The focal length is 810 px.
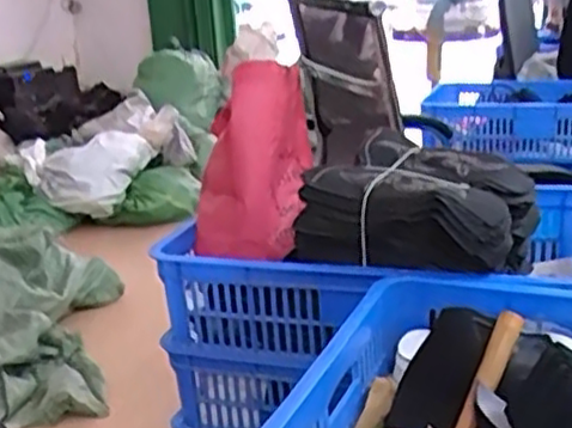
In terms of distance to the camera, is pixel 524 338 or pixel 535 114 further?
pixel 535 114

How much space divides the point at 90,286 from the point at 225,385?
147.3cm

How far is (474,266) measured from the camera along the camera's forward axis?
93.6 cm

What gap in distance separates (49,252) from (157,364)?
642 mm

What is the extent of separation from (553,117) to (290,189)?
110.5cm

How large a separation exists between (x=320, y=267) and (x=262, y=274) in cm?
7.9

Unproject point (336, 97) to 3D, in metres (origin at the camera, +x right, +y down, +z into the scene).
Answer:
(0.120, -0.277, 1.919)

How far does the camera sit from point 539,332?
0.905 metres

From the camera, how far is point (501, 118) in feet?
6.765

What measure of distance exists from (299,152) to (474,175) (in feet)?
1.179

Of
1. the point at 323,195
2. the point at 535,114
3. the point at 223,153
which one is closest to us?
the point at 323,195

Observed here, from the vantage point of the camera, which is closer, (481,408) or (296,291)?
(481,408)

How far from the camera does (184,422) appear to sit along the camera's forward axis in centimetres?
115.5

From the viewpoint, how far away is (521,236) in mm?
1002

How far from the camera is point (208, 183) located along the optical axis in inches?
45.67

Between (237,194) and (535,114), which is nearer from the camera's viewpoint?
(237,194)

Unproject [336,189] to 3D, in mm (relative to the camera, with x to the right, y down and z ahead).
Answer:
(63, -31, 1006)

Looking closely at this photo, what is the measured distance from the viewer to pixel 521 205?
97.8 centimetres

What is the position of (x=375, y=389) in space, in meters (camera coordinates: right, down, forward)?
(0.093, 0.184, 0.842)

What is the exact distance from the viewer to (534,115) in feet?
6.969

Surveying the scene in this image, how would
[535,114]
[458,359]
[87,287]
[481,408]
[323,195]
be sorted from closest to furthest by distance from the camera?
[481,408]
[458,359]
[323,195]
[535,114]
[87,287]

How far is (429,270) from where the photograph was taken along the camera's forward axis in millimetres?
948

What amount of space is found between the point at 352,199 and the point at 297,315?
172mm
